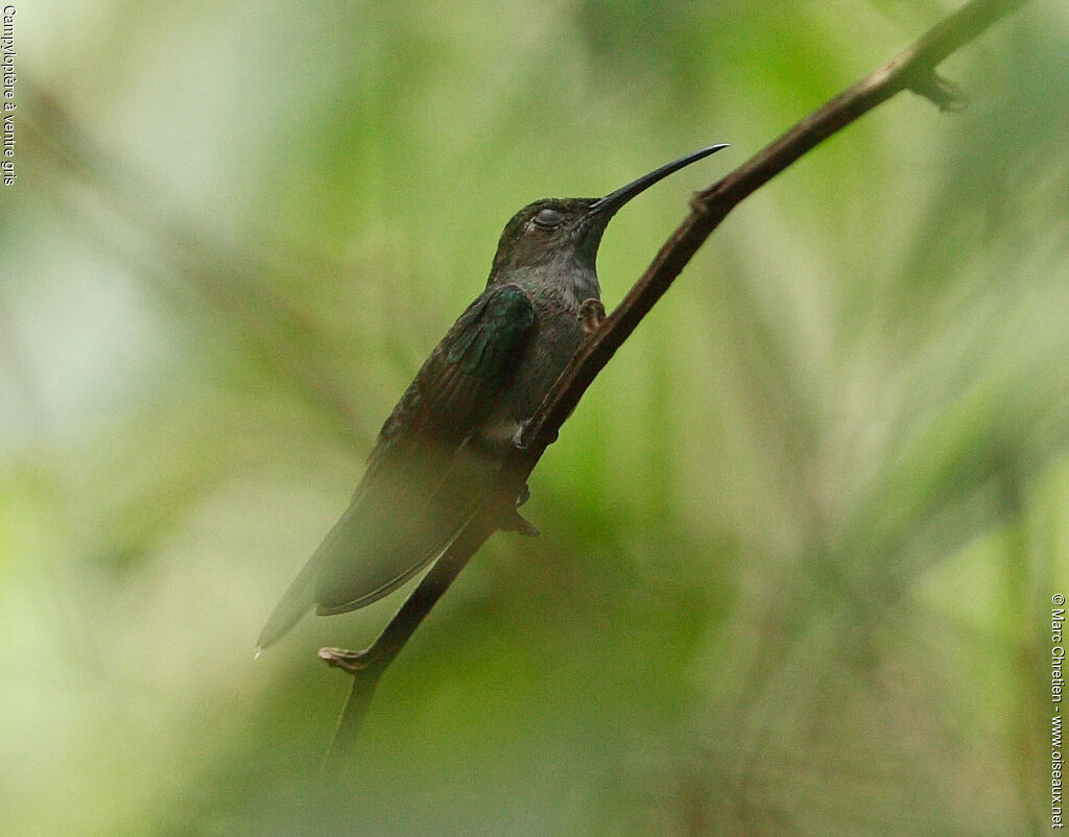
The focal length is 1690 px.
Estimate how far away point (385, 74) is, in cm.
22.2
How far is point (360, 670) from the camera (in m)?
0.18
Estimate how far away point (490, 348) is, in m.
0.29
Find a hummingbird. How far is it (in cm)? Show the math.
Location: (466, 405)
Edges: (261, 649), (718, 144)
Size in the image = √((718 − 261)² + (649 − 144)²) = 681 px
True size ≈ 11.3 cm
Depth = focal length × true size ÷ size in the image = 1690 × 11.3 ÷ 681 = 28.0 cm
